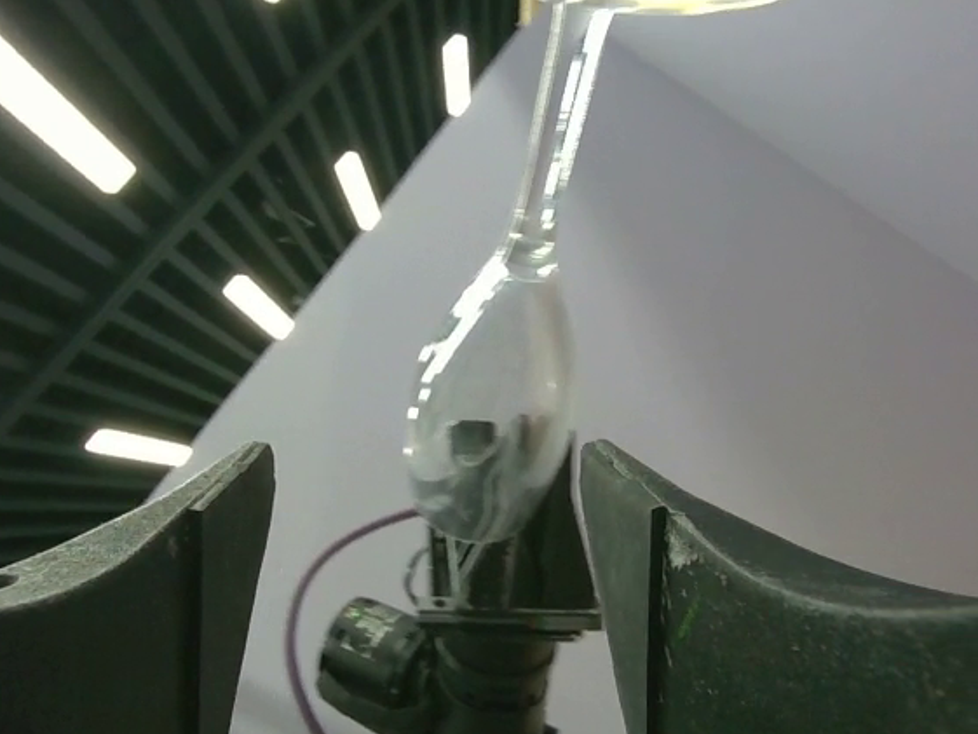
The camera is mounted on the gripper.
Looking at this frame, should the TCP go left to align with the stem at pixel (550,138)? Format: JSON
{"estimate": false}

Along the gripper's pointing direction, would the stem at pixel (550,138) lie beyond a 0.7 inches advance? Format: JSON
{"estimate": true}

